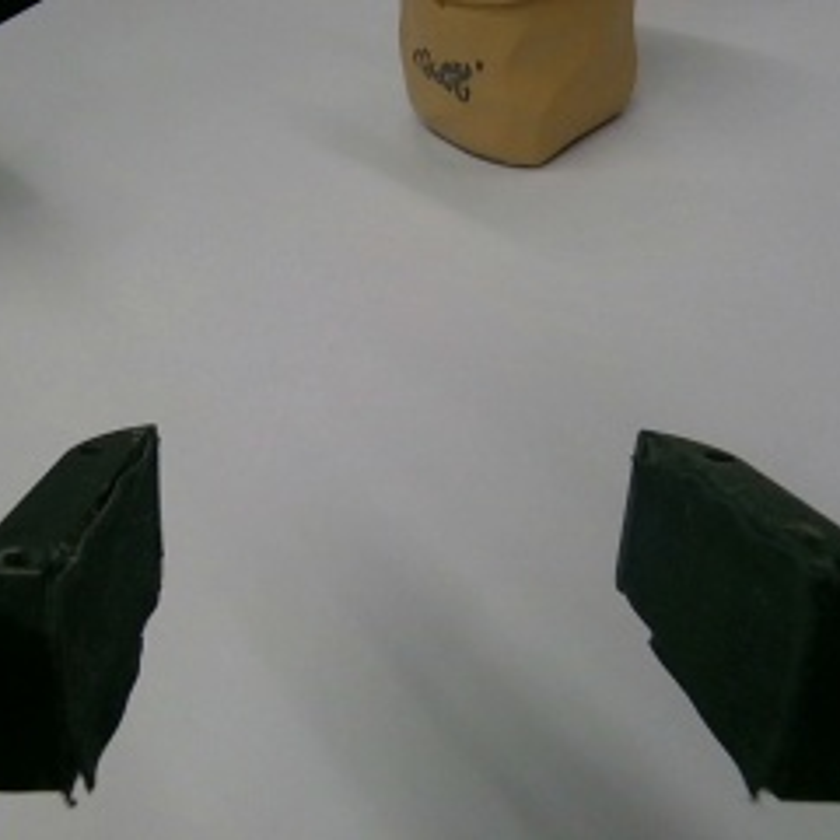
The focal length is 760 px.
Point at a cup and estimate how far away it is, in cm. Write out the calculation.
Pixel: (519, 71)
Endpoints: (407, 84), (635, 84)
Apparent size = 635 - 407 = 228 px
True size ≈ 7.8 cm
Depth = focal length × true size / apparent size = 760 × 7.8 / 228 = 26.0 cm
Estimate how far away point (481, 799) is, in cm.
14.8
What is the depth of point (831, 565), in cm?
6.8
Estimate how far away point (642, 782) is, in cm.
14.2
